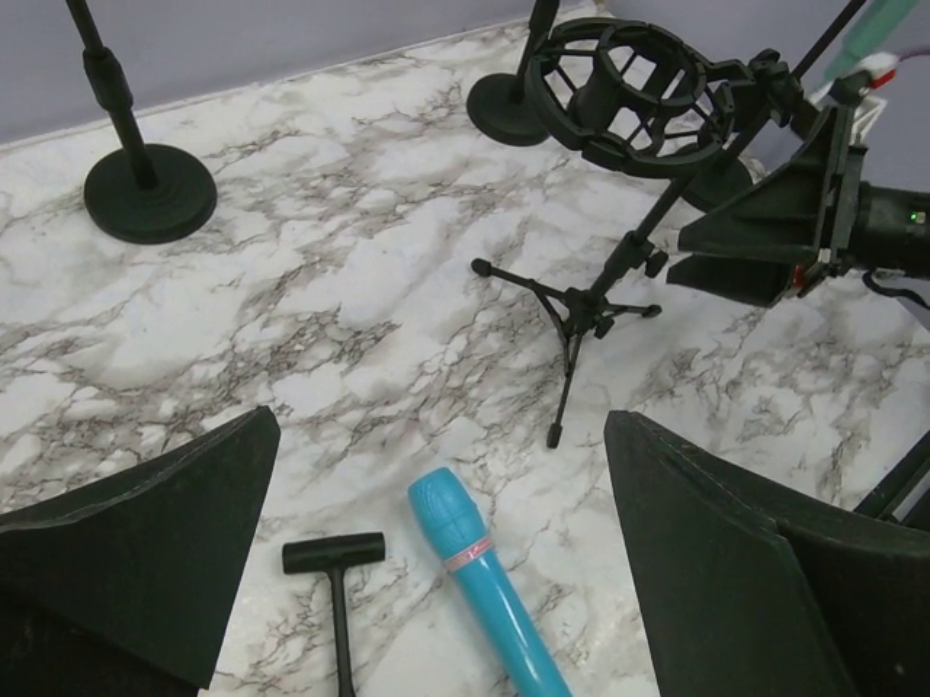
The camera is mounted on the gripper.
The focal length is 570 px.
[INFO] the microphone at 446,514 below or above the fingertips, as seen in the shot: below
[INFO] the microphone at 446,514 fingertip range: 280 millimeters
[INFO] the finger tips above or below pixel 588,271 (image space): below
